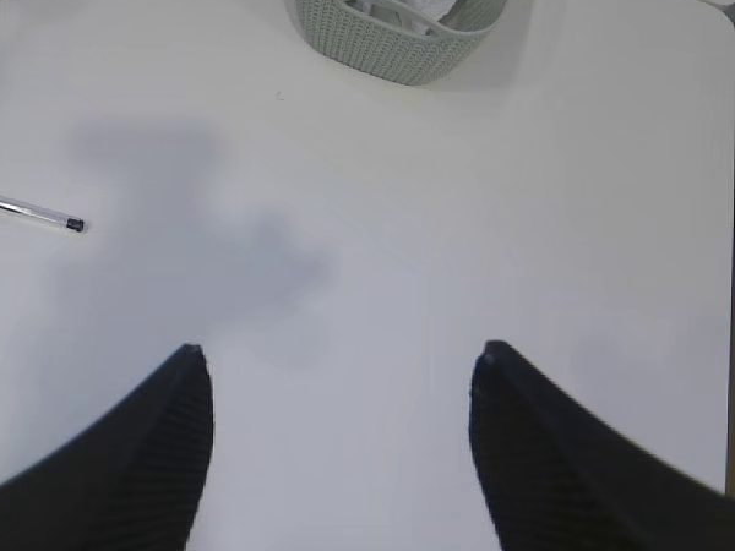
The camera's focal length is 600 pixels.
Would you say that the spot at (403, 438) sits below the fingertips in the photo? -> yes
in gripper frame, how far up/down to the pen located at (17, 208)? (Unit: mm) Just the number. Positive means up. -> -74
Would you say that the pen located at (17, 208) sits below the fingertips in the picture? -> no
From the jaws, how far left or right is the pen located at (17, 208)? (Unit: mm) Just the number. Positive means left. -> 203
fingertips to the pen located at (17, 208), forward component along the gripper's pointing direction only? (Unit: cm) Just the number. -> 27.1
